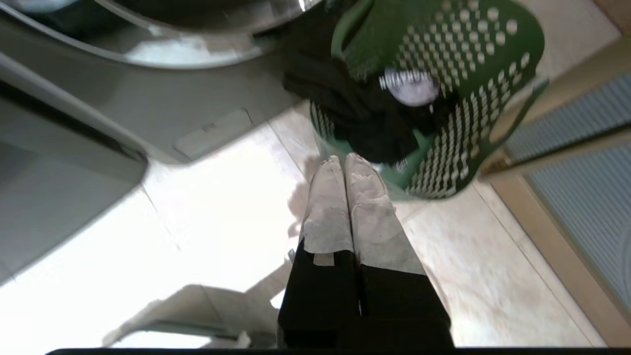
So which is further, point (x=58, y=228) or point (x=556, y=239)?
point (x=556, y=239)
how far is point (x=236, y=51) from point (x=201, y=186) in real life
15.3 inches
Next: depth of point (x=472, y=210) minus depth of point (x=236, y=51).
11.4 inches
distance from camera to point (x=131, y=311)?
27.9 inches
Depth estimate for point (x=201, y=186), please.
29.5 inches
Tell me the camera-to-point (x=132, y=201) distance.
29.0 inches
